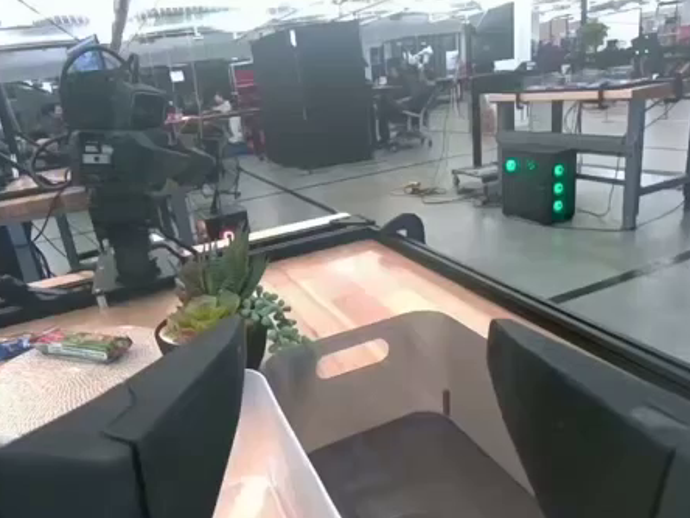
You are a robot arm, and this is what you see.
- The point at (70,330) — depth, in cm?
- 62.2 cm
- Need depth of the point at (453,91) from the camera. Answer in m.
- 5.086 m
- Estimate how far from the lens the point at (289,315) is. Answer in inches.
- 23.3 in
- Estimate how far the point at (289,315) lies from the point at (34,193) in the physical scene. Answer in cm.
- 163.4 cm
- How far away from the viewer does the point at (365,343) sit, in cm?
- 37.1 cm
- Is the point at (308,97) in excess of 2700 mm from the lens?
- yes
